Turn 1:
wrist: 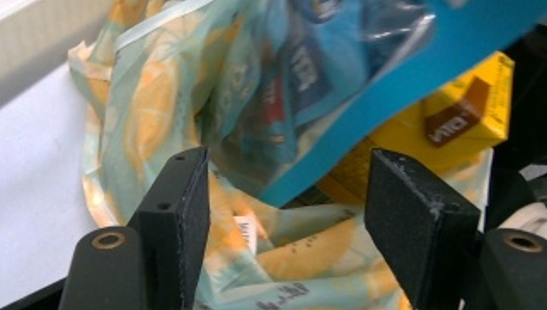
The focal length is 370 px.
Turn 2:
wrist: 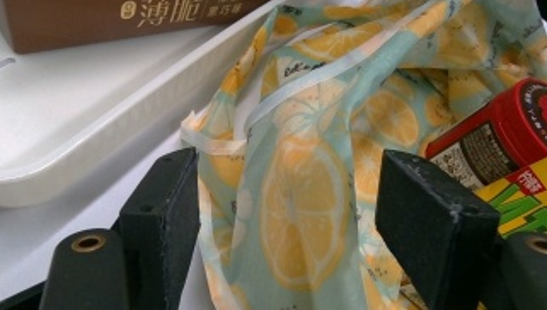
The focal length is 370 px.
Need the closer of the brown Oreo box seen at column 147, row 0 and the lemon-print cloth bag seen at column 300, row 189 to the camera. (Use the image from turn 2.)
The lemon-print cloth bag is closer to the camera.
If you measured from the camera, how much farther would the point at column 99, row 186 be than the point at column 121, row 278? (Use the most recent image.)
By about 10.6 centimeters.
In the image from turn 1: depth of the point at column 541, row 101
Roughly 42.6 centimeters.
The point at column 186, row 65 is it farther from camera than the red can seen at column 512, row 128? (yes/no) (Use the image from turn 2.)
no
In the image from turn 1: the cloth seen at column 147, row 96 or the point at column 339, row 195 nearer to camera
It's the cloth seen at column 147, row 96.
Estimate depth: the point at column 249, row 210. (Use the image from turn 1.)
I'd estimate 15.5 centimeters.
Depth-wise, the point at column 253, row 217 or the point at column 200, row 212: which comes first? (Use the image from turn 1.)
That's the point at column 200, row 212.
